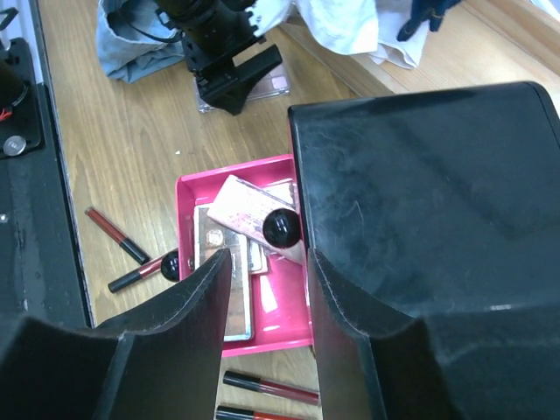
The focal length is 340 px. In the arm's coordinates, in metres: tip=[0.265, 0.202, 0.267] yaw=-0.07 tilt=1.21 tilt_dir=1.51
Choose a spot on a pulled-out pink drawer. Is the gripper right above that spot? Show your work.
Pulled-out pink drawer: at (289, 324)
Where the gripper would land: (280, 298)
Error right in the image ≈ 0.008 m
Error up in the image ≈ -0.023 m
Image right, in the arm's axes = (cos(yaw), sin(yaw)) = (cos(-0.07), sin(-0.07)) = (0.998, -0.070)
Image up, in the arm's axes = (-sin(yaw), cos(yaw)) = (0.070, 0.998)
Move = error right · image right + error up · image up = 0.008 · (0.998, -0.070) + (-0.023) · (0.070, 0.998) = (0.006, -0.024) m
Goal = tip + move = (0.265, 0.202) + (0.006, -0.024) = (0.271, 0.178) m
Distance to move = √(0.006² + (-0.024)²) = 0.025 m
Lined up (within 0.02 m)? 0.025 ≥ 0.02, so no
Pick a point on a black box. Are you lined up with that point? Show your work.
Black box: at (429, 201)
Where the gripper would land: (280, 298)
Error right in the image ≈ 0.101 m
Error up in the image ≈ 0.050 m
Image right, in the arm's axes = (cos(yaw), sin(yaw)) = (cos(-0.07), sin(-0.07)) = (0.998, -0.070)
Image up, in the arm's axes = (-sin(yaw), cos(yaw)) = (0.070, 0.998)
Move = error right · image right + error up · image up = 0.101 · (0.998, -0.070) + 0.050 · (0.070, 0.998) = (0.104, 0.043) m
Goal = tip + move = (0.265, 0.202) + (0.104, 0.043) = (0.369, 0.245) m
Distance to move = √(0.104² + 0.043²) = 0.113 m
Lined up (within 0.02 m)? 0.113 ≥ 0.02, so no
